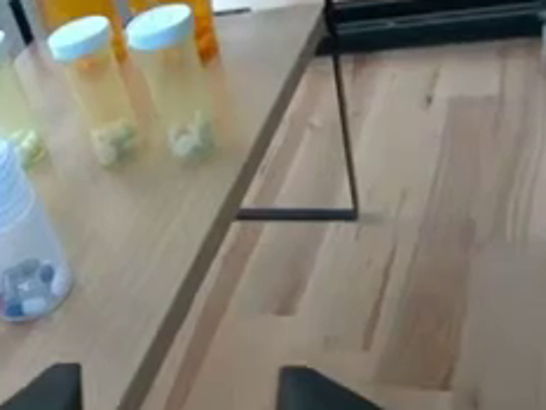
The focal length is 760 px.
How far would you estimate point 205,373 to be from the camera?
424 millimetres

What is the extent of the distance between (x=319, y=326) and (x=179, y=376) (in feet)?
0.28

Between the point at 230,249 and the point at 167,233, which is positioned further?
the point at 230,249

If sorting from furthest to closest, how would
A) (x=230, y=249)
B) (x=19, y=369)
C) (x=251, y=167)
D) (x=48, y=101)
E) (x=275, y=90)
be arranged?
(x=230, y=249) > (x=48, y=101) > (x=275, y=90) > (x=251, y=167) > (x=19, y=369)

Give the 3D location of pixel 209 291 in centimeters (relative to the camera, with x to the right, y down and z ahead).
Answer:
(-4.1, 5.5, 48.0)

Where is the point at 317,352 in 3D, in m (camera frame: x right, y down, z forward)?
(0.023, 0.081, 0.422)

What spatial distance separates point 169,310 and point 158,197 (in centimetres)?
6.8

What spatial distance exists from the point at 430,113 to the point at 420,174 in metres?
0.08

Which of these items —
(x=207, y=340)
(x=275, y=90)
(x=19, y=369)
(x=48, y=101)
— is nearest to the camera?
(x=19, y=369)

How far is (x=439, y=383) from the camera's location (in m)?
0.39

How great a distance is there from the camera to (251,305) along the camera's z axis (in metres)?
0.46

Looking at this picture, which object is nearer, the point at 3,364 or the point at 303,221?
the point at 3,364

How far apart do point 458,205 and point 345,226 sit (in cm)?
6.9

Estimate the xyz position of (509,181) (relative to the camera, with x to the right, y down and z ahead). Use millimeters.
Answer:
(143, -13, 511)

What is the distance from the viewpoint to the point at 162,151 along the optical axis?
337 millimetres

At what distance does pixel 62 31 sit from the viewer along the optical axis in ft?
1.03

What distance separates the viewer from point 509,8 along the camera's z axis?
67.2 cm

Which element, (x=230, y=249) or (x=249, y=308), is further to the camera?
(x=230, y=249)

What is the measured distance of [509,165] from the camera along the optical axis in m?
0.53

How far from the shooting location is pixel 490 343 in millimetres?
408

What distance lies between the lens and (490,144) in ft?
1.80

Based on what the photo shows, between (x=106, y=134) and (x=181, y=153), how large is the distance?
35 mm

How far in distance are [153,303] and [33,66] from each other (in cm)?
24.7
